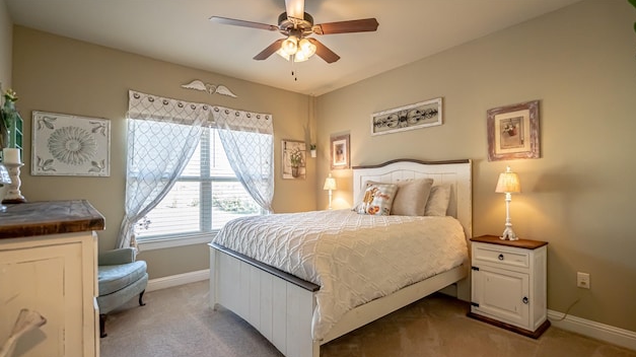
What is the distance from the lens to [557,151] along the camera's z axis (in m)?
2.51

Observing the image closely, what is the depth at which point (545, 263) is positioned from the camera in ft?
8.31

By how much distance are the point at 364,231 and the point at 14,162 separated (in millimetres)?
2356

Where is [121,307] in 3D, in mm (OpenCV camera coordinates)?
(-1925, 1265, 2874)

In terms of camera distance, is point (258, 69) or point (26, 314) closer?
point (26, 314)

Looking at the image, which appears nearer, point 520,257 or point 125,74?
point 520,257

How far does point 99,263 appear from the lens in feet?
9.36

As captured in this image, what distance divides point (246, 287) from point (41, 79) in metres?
2.82

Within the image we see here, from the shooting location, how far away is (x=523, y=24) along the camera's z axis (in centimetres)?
271

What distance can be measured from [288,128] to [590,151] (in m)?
3.54

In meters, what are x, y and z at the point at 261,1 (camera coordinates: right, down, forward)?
(-0.46, -1.42, 2.38)

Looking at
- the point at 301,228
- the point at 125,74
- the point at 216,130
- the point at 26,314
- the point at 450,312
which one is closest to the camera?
the point at 26,314

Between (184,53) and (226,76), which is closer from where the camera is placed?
(184,53)

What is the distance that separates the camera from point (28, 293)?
35.8 inches

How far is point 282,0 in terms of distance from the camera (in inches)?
93.9

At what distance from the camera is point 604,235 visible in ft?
7.53

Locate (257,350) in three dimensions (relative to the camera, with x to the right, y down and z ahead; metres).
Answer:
(-0.44, 1.25, 2.13)

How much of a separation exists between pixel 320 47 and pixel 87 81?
250 centimetres

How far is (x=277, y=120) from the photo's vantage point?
452 cm

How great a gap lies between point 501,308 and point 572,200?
107cm

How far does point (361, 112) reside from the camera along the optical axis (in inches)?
166

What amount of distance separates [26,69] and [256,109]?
2.39 metres

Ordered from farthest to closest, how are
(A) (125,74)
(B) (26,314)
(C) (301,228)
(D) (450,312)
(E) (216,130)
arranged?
1. (E) (216,130)
2. (A) (125,74)
3. (D) (450,312)
4. (C) (301,228)
5. (B) (26,314)
